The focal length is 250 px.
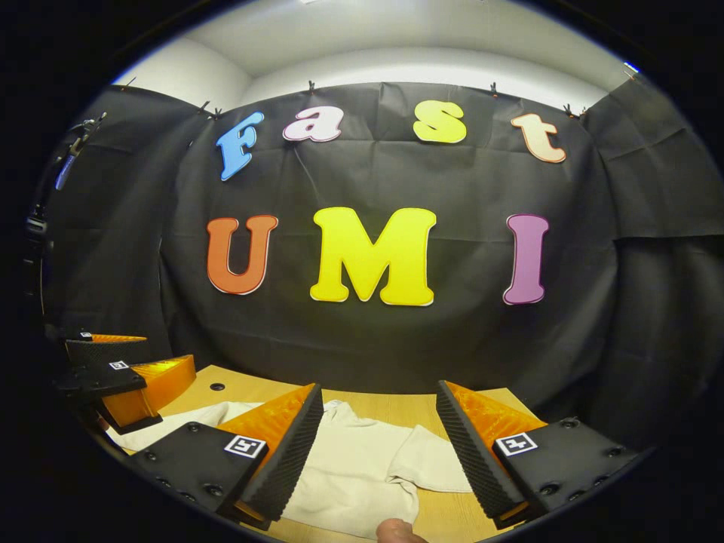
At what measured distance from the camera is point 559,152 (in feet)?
2.055

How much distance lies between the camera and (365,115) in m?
0.793

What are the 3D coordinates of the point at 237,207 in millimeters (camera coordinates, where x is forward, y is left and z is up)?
(810, 482, 280)

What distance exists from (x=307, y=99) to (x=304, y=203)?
63.7 centimetres

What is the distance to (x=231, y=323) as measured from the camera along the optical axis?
78.8 cm

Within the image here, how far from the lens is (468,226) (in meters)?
0.695

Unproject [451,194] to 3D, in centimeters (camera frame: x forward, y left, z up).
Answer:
(71.7, -28.8, 28.7)

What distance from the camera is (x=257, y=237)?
0.786m

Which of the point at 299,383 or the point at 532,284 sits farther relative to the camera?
the point at 299,383

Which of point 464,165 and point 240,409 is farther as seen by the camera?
point 464,165

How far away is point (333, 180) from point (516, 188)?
25.38 inches

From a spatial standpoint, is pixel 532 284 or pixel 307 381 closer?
pixel 532 284

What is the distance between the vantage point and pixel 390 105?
777mm

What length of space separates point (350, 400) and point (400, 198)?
2.445 feet

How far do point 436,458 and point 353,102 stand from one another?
138.0 cm

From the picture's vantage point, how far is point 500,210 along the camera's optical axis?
0.683 meters

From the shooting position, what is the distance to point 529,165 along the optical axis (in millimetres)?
670

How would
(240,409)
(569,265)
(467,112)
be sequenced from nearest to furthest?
(240,409) < (569,265) < (467,112)

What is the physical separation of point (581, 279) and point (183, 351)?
167.0cm

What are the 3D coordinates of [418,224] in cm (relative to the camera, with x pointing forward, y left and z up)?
(71.3, -17.3, 16.5)

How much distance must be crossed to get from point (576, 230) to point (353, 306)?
34.34 inches

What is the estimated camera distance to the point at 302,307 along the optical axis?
74.5 centimetres

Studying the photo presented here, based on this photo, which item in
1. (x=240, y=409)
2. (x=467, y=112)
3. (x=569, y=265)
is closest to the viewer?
(x=240, y=409)
